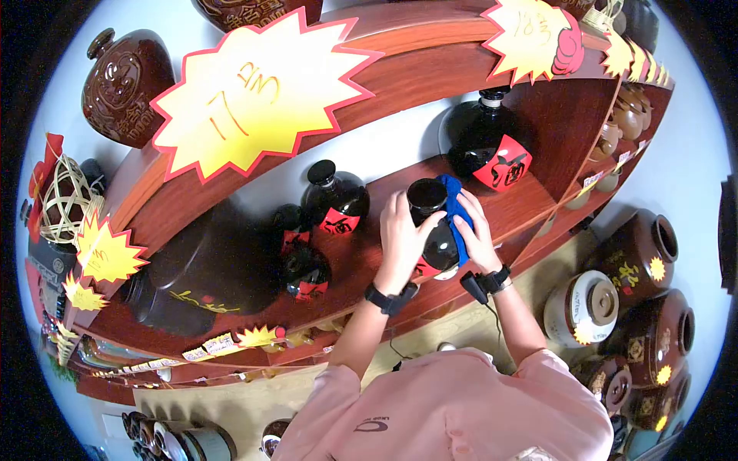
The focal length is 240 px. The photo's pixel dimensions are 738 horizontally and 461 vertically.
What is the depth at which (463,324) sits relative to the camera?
1.395 m

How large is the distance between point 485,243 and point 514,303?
122 mm

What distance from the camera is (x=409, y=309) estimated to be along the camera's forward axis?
3.388ft

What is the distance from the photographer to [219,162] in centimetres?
13.0

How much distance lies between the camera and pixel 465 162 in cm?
48.3

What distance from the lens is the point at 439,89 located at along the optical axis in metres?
0.153

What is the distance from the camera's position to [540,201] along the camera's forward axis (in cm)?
53.0

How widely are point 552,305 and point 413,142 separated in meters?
1.304

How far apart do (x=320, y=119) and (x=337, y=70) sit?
0.117ft

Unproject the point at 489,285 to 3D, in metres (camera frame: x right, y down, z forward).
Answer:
(0.206, 0.093, 0.396)

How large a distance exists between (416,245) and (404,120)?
1.213 ft

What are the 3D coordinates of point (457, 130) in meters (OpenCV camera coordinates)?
(0.177, -0.233, 0.467)

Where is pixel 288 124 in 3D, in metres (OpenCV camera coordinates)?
(-0.057, -0.071, 0.132)

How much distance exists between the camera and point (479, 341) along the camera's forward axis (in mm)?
1303

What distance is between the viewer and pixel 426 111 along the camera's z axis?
1.752 feet

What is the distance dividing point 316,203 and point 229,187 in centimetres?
35.0

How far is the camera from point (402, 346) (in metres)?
1.441
